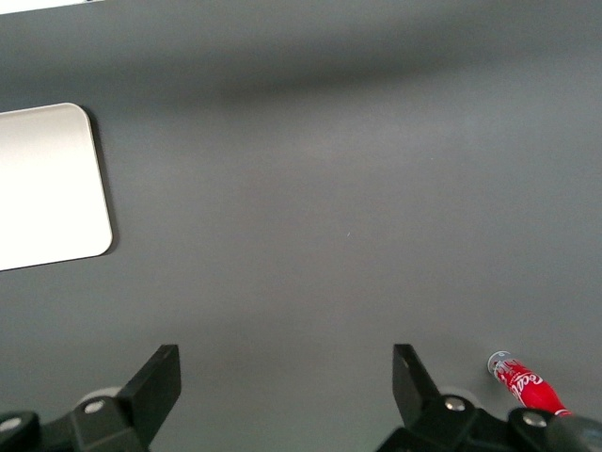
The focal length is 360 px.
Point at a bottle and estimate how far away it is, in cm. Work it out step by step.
Position in the image: (526, 382)
Edges: (516, 399), (539, 376)
Size in pixels = √((539 − 516)² + (399 − 376)²) = 33 px
Real size ≈ 5.3 cm
Distance = focal length × real size ÷ size in pixels = 360 × 5.3 ÷ 33 = 57.8 cm
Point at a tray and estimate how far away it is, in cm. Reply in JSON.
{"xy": [50, 186], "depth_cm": 62.8}
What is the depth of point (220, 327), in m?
0.655
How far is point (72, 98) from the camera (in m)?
0.619
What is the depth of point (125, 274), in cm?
64.5
